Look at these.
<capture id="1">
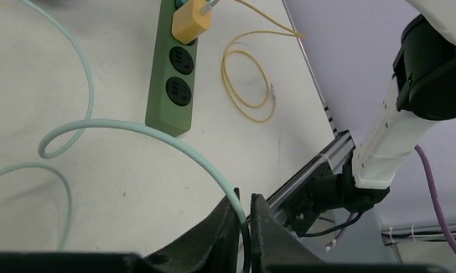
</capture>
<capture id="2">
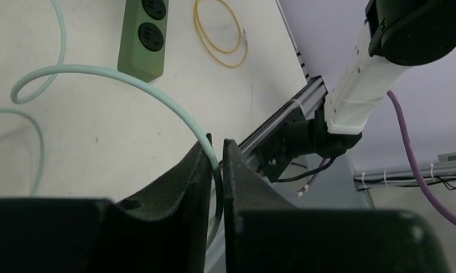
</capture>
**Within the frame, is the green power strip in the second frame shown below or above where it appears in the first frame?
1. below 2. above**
2.

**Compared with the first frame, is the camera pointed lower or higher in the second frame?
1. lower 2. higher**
1.

